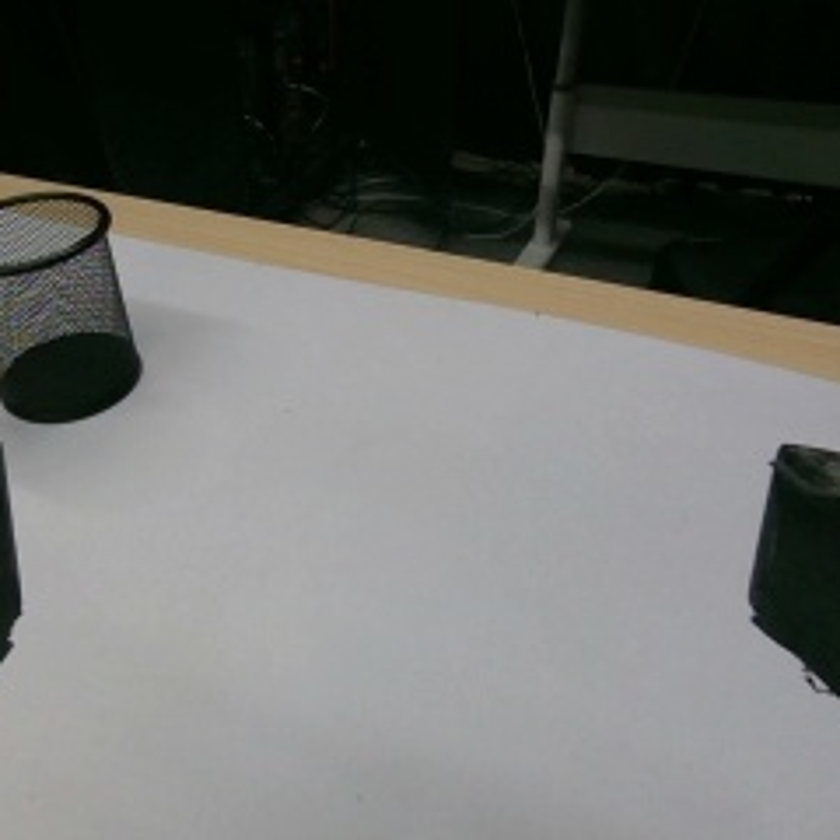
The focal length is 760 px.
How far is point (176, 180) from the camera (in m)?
1.770
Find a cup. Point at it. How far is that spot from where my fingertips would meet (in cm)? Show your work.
Where the fingertips would meet: at (374, 462), depth ≈ 11.2 cm
Cup: at (36, 306), depth ≈ 37.4 cm
Ahead = object depth - fingertip depth = 37.4 - 11.2 = 26.2 cm
Right of the fingertips ≈ -14.5 cm
Down from the fingertips ≈ -6.2 cm
Total distance = √(ahead² + right² + down²) = √(26.2² + (-14.5)² + (-6.2)²) = 30.6 cm
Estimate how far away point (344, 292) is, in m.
0.507
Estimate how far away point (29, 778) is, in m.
0.268
